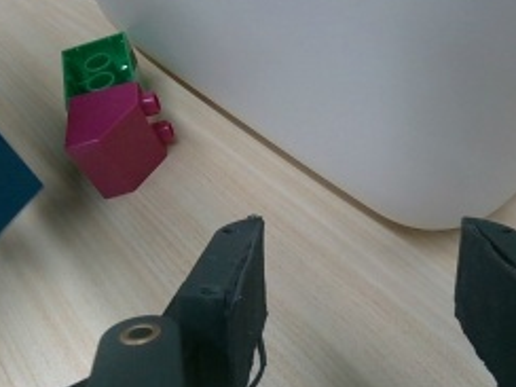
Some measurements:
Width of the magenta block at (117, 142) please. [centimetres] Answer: 4.1
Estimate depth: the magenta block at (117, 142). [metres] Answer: 0.180
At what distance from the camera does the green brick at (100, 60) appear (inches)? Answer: 8.7
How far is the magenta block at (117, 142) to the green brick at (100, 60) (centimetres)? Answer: 6.8
